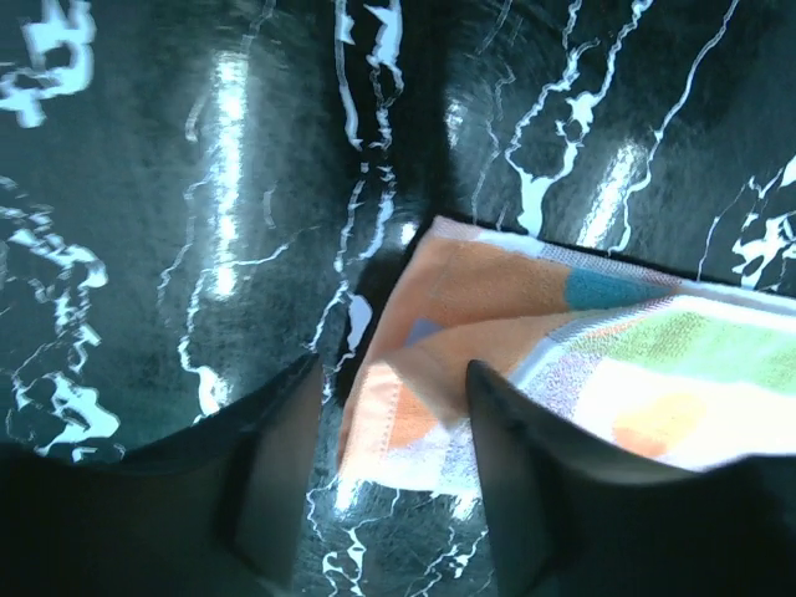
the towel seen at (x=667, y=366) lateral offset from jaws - 11.5 cm right.
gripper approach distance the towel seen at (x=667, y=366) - 3.0 cm.
